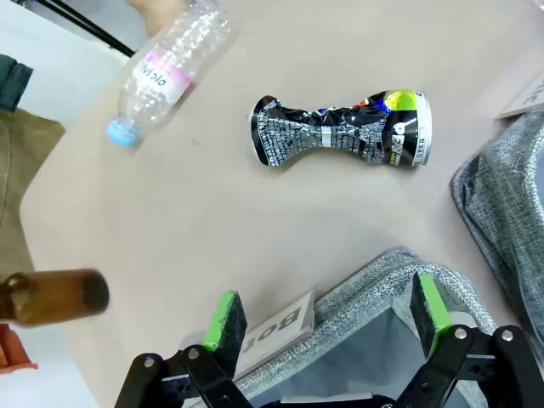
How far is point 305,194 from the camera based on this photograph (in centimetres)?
25.3

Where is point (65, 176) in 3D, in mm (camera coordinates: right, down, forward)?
(-272, -42, 341)

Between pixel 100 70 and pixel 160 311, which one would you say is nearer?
pixel 160 311

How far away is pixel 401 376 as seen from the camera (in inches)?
8.16

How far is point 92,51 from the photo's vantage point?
1.107 metres

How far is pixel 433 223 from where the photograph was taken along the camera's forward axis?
0.222m

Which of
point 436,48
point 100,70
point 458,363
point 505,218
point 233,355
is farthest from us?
point 100,70

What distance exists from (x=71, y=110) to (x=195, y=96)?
1088 millimetres

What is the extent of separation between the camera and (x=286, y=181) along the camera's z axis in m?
0.259

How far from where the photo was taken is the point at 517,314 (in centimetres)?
18.5

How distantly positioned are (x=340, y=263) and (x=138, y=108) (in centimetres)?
23.0

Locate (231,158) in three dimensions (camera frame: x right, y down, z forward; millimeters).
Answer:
(-37, -45, 275)

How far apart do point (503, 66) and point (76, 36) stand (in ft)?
4.779

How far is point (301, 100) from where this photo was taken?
0.263m

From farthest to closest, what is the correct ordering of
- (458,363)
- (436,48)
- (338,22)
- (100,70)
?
(100,70) → (338,22) → (436,48) → (458,363)

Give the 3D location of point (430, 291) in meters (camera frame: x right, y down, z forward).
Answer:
(0.066, 0.035, 0.114)

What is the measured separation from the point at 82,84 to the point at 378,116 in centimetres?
134.3

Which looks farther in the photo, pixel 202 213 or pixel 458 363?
pixel 202 213

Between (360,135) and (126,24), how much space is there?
1739 millimetres

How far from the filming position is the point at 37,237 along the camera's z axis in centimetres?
34.8

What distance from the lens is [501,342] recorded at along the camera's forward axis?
7.5 centimetres

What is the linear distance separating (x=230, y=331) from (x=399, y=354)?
162 mm

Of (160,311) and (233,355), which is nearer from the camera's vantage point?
(233,355)
